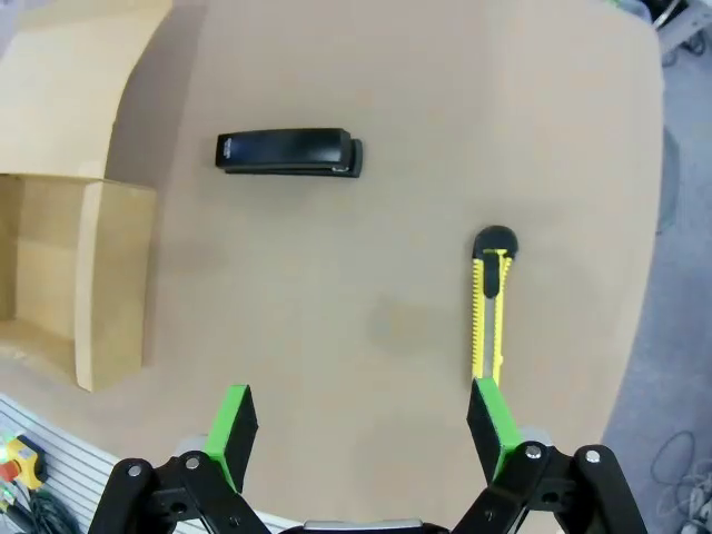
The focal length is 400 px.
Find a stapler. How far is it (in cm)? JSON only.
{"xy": [288, 152], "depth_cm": 28.7}
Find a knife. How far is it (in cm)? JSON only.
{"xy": [487, 313], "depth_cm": 32.4}
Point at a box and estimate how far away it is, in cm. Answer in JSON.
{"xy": [111, 284], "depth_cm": 30.1}
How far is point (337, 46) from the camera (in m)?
0.321
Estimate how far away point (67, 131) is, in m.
0.267
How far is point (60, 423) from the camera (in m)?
0.390
